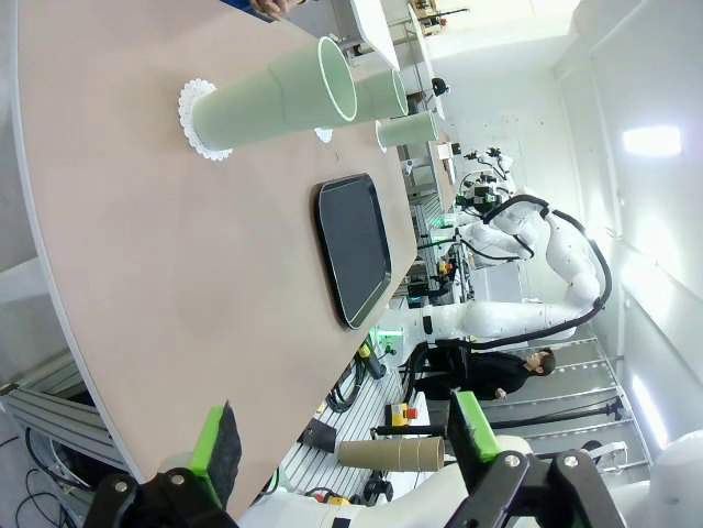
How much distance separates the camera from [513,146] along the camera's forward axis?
16.054 ft

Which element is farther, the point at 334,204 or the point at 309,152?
the point at 334,204

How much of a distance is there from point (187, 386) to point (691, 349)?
3713 millimetres

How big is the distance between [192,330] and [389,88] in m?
0.490

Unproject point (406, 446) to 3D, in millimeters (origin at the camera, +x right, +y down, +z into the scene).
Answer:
(125, 407, 858)

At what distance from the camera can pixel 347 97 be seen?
0.390 m

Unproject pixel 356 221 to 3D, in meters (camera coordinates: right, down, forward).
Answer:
(0.007, -0.096, 0.792)

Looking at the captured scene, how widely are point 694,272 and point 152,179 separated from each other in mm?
3574

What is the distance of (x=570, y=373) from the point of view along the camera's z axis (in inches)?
173.81

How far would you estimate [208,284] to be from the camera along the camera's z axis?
0.384 metres

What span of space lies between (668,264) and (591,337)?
2.456m

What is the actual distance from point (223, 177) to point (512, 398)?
4712 millimetres

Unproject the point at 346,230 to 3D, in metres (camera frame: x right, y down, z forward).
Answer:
(-0.012, -0.074, 0.745)

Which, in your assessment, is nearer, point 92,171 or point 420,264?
point 92,171

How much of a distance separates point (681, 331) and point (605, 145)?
7.155 ft

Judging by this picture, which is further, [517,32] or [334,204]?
[517,32]

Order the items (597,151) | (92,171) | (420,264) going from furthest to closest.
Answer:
(597,151)
(420,264)
(92,171)

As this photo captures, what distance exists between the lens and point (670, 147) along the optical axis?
7.862 ft

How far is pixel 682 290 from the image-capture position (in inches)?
101.84

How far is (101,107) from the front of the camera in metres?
0.270

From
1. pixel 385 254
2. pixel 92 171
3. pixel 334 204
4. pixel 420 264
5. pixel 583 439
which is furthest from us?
pixel 583 439

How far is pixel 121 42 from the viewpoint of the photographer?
0.936ft

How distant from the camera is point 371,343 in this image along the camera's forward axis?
3.898 ft
